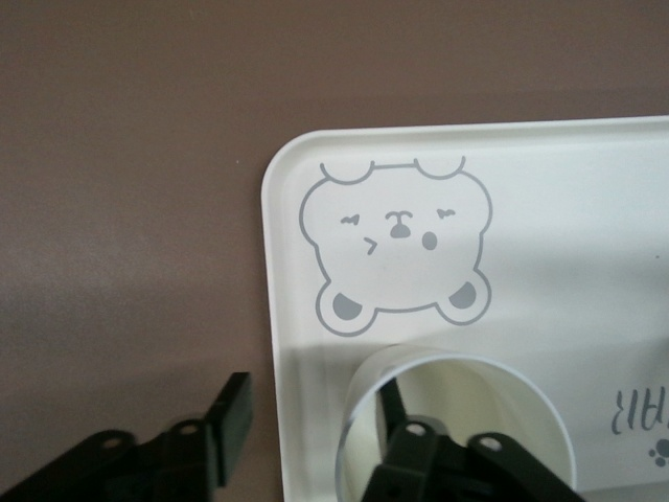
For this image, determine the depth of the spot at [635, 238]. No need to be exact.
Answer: 23 cm
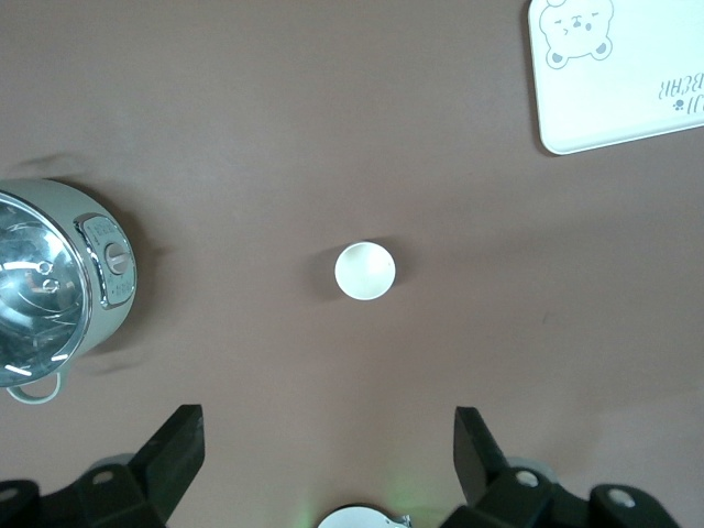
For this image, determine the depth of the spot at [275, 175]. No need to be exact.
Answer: 60 cm
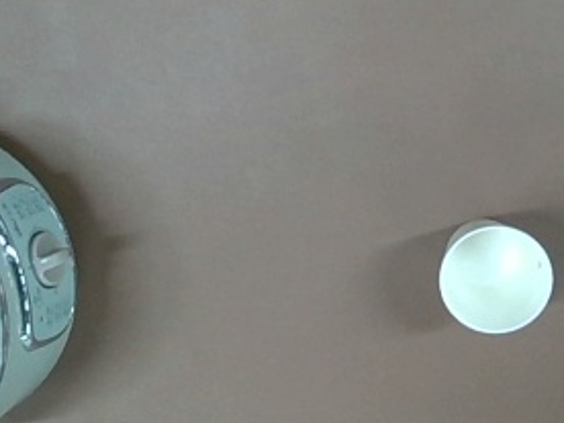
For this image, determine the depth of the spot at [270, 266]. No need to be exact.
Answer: 64 cm
